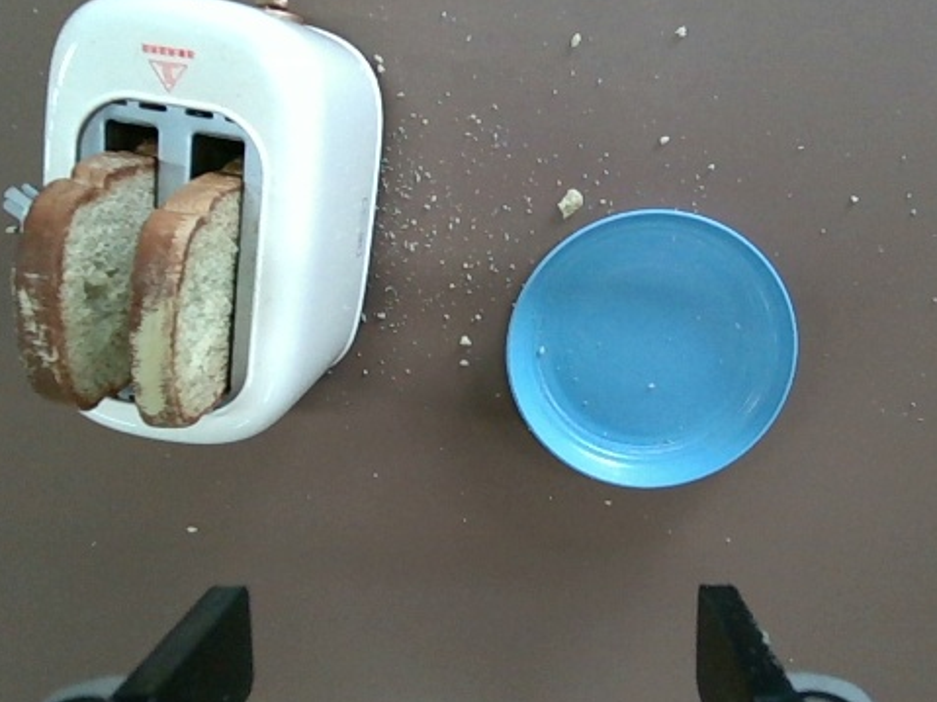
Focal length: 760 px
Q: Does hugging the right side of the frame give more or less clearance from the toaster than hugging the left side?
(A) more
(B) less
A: (A)
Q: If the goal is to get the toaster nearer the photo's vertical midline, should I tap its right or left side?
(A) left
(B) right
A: (A)
